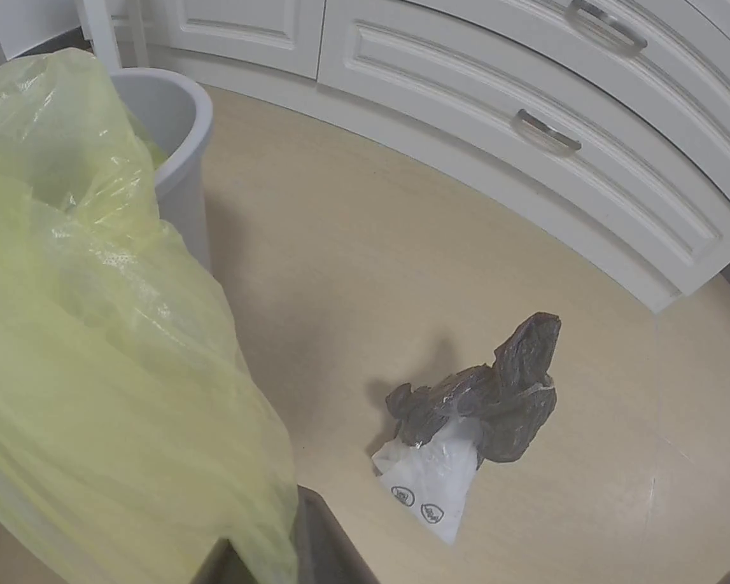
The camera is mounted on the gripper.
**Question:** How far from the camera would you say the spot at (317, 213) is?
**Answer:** I'd say 48.5 centimetres.

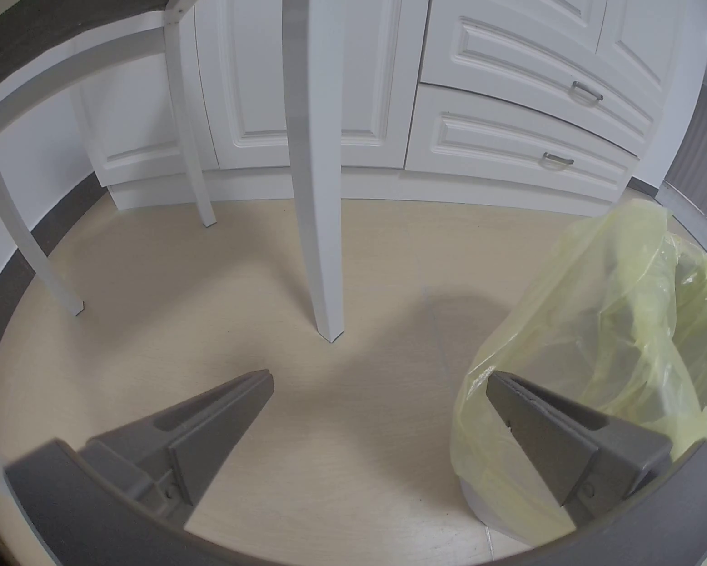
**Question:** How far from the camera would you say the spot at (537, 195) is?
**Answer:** I'd say 50.1 centimetres.

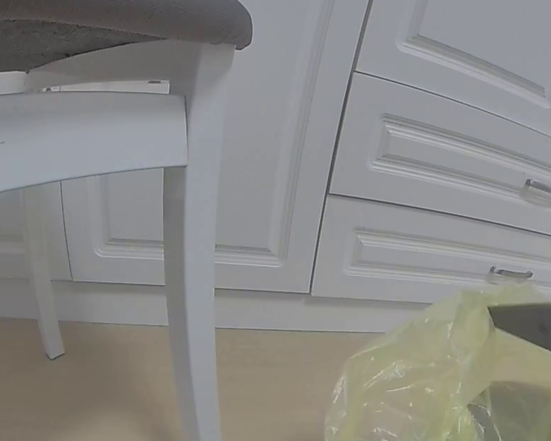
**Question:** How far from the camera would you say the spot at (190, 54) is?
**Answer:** I'd say 20.8 centimetres.

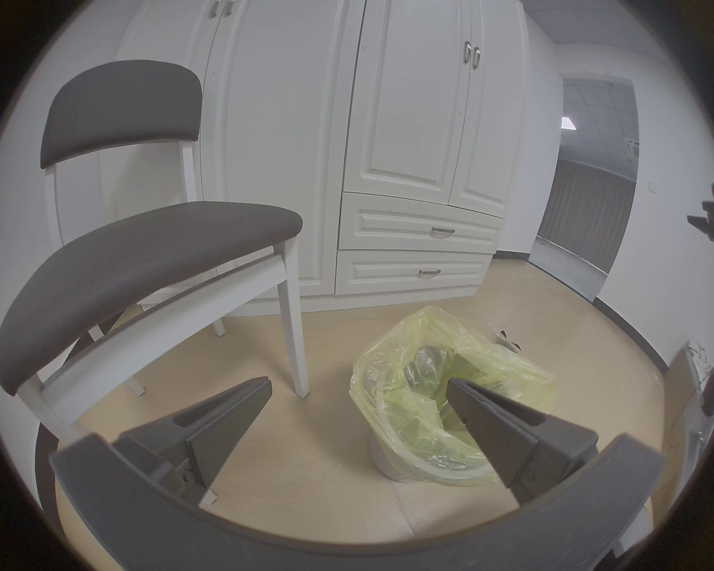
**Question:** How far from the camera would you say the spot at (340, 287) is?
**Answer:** I'd say 70.7 centimetres.

